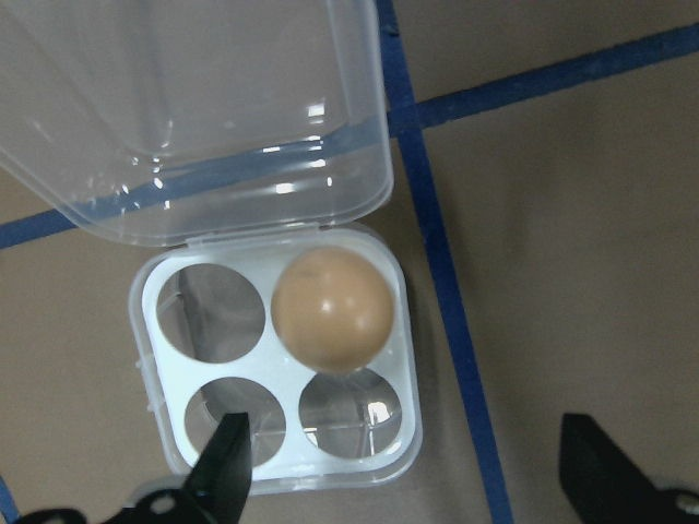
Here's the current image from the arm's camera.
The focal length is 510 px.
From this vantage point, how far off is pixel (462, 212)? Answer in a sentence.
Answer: Seen from the camera, pixel (462, 212) lies at a depth of 8.1 inches.
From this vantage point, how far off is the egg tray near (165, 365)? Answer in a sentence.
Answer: Seen from the camera, the egg tray near (165, 365) lies at a depth of 7.6 inches.
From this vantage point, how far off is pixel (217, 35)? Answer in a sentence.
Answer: Seen from the camera, pixel (217, 35) lies at a depth of 7.6 inches.
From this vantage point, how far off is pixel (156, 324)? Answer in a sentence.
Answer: Seen from the camera, pixel (156, 324) lies at a depth of 7.5 inches.
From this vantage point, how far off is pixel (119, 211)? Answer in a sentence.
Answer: Seen from the camera, pixel (119, 211) lies at a depth of 8.3 inches.
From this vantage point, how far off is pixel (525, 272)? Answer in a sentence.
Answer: Seen from the camera, pixel (525, 272) lies at a depth of 8.3 inches.
